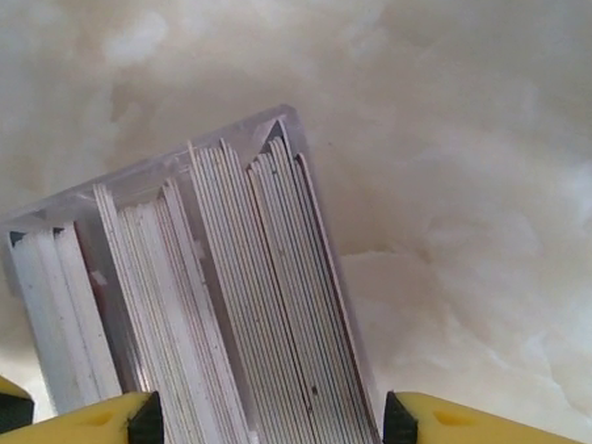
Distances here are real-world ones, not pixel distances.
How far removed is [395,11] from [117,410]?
14.6 centimetres

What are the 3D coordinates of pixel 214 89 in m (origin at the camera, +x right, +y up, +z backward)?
(-0.029, 0.046, -0.181)

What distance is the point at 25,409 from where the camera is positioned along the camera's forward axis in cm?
16.9

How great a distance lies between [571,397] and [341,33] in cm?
13.8

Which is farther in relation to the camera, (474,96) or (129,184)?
(474,96)

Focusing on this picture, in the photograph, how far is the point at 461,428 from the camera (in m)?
0.075

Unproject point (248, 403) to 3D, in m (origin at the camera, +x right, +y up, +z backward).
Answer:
(-0.011, -0.041, -0.115)

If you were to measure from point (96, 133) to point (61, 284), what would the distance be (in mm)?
79

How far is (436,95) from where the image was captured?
0.552 ft

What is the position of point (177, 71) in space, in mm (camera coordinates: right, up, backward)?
(-42, 54, -183)

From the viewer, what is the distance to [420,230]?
17.2cm

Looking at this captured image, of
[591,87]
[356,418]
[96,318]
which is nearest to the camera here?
[356,418]

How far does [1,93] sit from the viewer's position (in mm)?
196

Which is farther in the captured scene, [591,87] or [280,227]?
[591,87]

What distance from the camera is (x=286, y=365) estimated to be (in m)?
0.111

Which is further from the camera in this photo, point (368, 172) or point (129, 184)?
point (368, 172)

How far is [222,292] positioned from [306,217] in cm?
2.6

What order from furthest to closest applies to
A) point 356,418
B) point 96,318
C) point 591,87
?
point 591,87, point 96,318, point 356,418

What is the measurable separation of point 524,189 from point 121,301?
0.410ft

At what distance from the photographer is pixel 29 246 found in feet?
0.427

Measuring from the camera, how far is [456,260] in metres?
0.170

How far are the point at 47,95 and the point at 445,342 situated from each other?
17.0 cm

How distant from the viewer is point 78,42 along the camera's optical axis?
0.189m
